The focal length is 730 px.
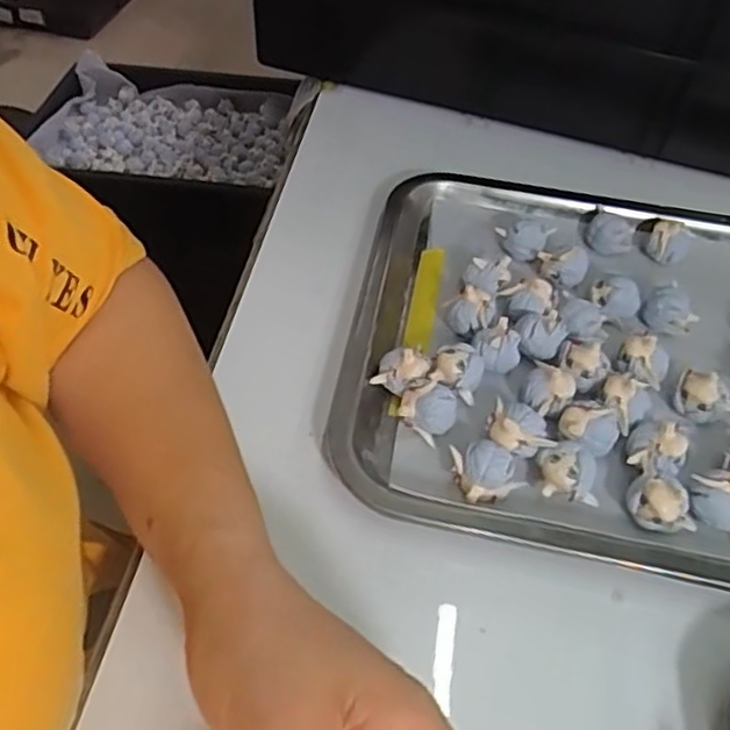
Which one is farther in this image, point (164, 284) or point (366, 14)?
point (366, 14)

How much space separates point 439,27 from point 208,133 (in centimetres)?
60.3

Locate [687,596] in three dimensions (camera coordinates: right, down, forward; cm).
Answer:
(14.2, 10.0, 34.5)

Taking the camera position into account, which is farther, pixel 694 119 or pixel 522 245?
pixel 694 119

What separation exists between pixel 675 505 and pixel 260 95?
37.14 inches

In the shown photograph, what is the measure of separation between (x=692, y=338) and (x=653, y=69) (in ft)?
0.691

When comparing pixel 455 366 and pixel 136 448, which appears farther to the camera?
pixel 455 366

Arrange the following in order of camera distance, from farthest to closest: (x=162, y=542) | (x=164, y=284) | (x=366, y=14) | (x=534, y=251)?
(x=366, y=14)
(x=534, y=251)
(x=164, y=284)
(x=162, y=542)

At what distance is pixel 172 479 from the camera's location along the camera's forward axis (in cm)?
27.9

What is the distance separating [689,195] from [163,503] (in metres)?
0.478

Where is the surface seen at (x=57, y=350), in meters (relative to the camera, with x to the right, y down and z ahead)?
(-0.133, -0.007, 0.308)

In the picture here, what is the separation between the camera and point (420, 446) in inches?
15.22

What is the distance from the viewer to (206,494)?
27.2 centimetres

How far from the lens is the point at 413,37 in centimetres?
57.7

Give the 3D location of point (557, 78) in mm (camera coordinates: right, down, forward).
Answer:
(158, -237, 582)

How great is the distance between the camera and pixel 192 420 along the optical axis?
12.05 inches

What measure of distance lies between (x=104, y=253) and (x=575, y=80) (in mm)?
427

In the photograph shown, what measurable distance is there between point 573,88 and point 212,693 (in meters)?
0.539

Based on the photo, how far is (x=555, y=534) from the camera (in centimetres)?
34.5

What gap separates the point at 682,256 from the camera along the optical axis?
48.2 centimetres

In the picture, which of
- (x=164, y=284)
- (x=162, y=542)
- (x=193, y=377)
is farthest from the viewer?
(x=164, y=284)

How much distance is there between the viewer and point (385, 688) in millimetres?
227

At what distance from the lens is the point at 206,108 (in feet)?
3.613
